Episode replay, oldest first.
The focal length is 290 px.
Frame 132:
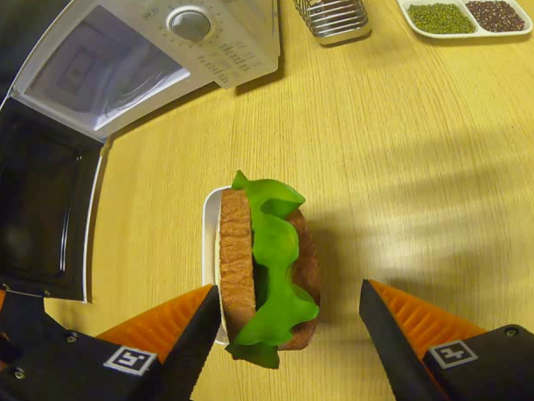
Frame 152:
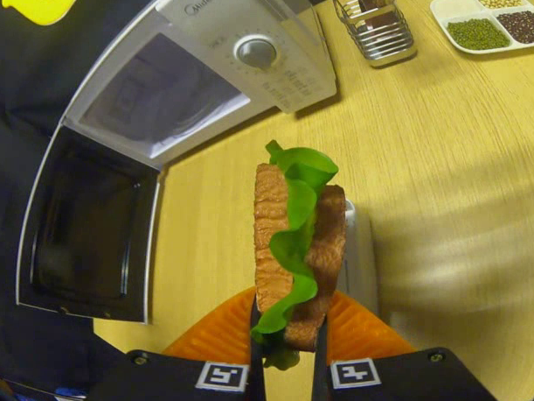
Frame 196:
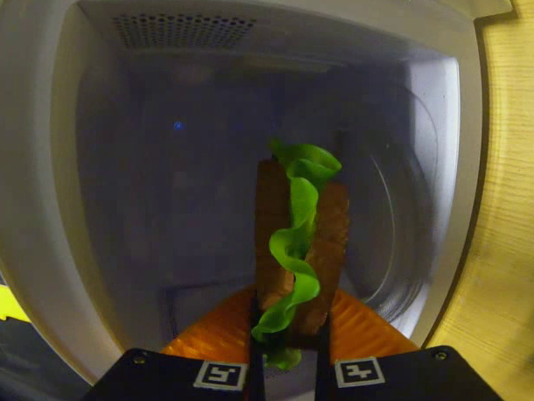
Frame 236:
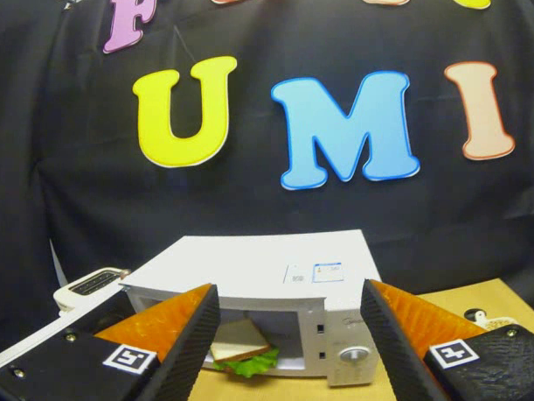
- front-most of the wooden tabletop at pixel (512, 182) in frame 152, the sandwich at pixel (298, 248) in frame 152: sandwich
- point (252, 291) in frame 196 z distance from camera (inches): 5.2
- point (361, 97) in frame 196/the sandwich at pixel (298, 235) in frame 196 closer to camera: sandwich at pixel (298, 235) in frame 196
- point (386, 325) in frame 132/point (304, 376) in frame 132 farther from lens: point (304, 376) in frame 132
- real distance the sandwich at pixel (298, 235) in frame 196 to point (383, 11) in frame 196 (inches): 4.2
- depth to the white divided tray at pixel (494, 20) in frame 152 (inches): 7.3
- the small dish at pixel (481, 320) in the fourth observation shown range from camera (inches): 16.7
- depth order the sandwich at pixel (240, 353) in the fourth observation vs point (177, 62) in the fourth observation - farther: point (177, 62) in the fourth observation
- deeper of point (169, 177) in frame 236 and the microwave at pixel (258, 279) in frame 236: point (169, 177) in frame 236
